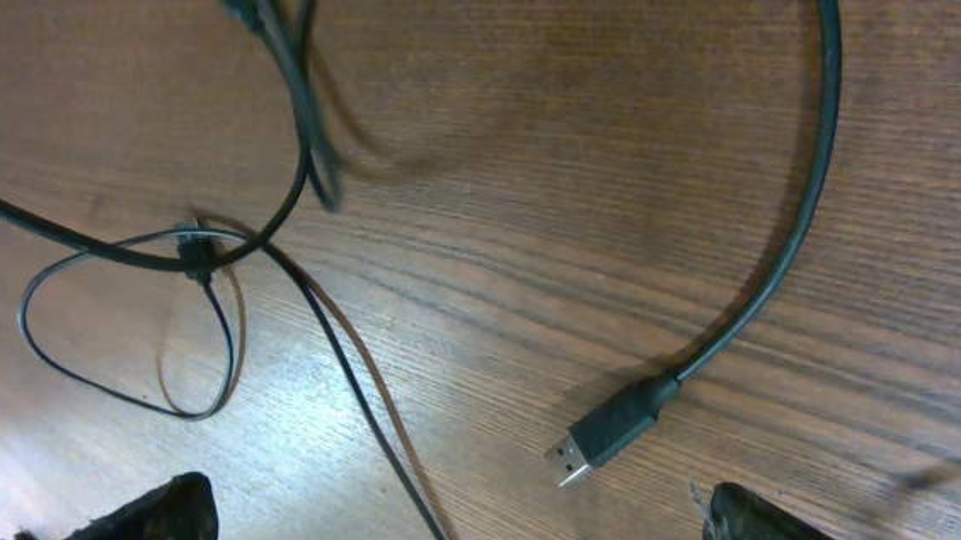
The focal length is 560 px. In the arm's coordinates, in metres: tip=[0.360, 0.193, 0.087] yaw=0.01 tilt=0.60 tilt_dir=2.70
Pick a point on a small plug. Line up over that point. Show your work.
Small plug: pixel (615, 423)
Going straight down, the gripper lands at: (624, 370)
Offset right in the image ≈ -0.001 m
Offset up in the image ≈ -0.017 m
Image right, in the arm's axes = (cos(yaw), sin(yaw)) = (cos(0.01), sin(0.01)) = (1.000, 0.010)
Image up, in the arm's axes = (-sin(yaw), cos(yaw)) = (-0.010, 1.000)
Move = offset right × image right + offset up × image up = -0.001 × (1.000, 0.010) + (-0.017) × (-0.010, 1.000) = (-0.001, -0.017) m
New position = tip + move = (0.360, 0.193) + (-0.001, -0.017) = (0.359, 0.176) m
Length of the move = √((-0.001)² + (-0.017)²) = 0.017 m
Lined up before the move (within 0.02 m)? 0.017 < 0.02, so yes
